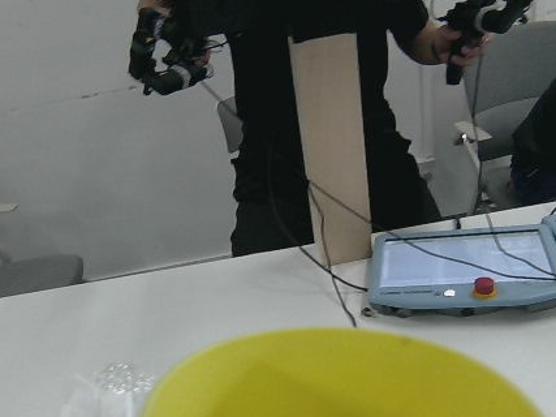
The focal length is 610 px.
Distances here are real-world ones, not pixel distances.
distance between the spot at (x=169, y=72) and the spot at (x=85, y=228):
152.2 cm
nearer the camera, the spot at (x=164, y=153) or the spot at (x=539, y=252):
the spot at (x=539, y=252)
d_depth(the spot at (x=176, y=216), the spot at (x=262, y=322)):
148.3 cm
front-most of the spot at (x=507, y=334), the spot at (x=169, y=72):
the spot at (x=507, y=334)
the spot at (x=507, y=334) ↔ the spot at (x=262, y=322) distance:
37.5 cm
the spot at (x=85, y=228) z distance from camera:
244.0 cm
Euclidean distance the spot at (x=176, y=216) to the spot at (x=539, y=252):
170.5 cm
